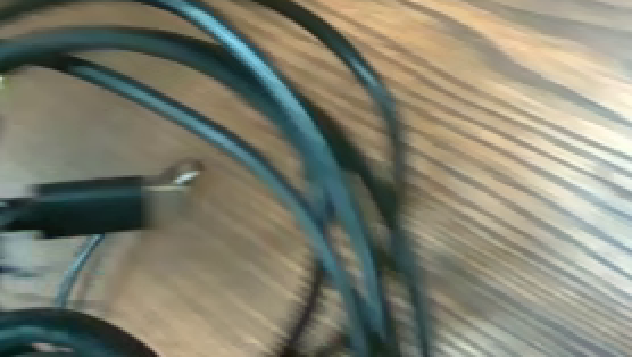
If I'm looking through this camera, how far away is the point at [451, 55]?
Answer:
About 0.237 m.
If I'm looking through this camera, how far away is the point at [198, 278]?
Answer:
About 0.281 m.
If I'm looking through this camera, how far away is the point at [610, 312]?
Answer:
About 0.210 m.
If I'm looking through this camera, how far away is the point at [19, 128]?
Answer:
About 0.341 m.
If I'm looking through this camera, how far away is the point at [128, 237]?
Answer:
About 0.302 m.
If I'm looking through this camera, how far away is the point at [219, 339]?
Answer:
About 0.275 m.
